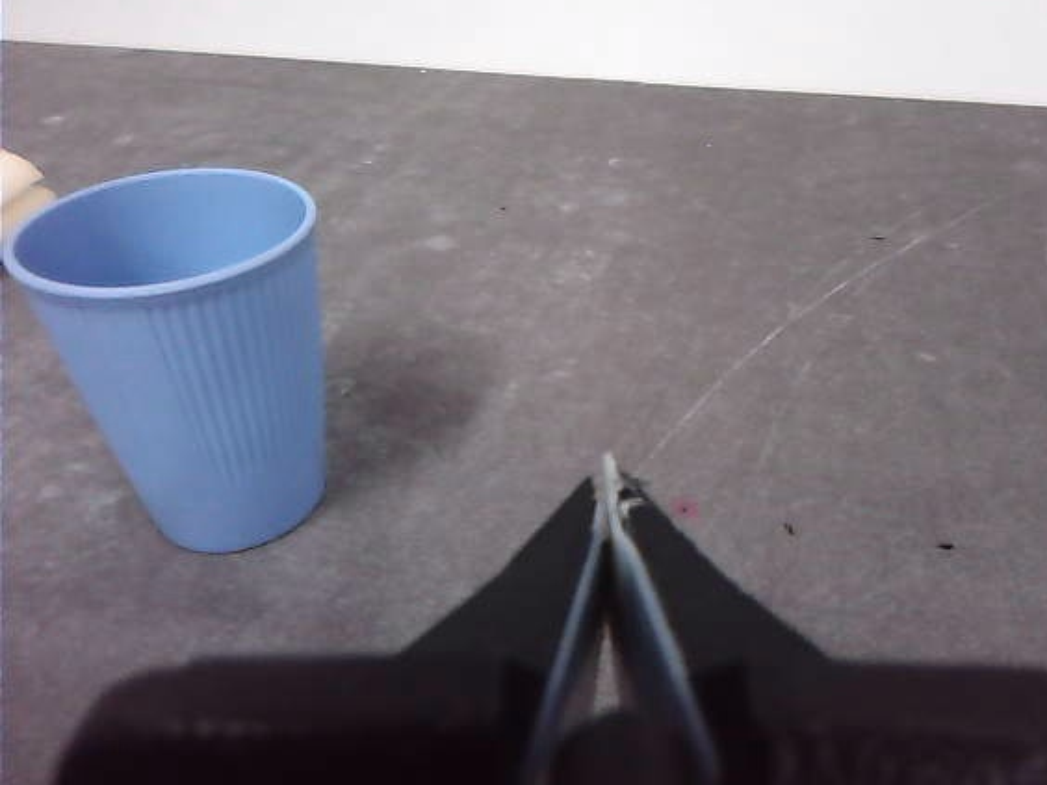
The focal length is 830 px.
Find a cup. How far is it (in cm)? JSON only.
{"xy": [177, 360], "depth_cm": 22.1}
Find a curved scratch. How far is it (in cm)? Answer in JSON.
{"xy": [840, 288], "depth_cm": 43.2}
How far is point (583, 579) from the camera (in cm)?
9.8
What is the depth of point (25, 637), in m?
0.248
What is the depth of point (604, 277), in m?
0.439
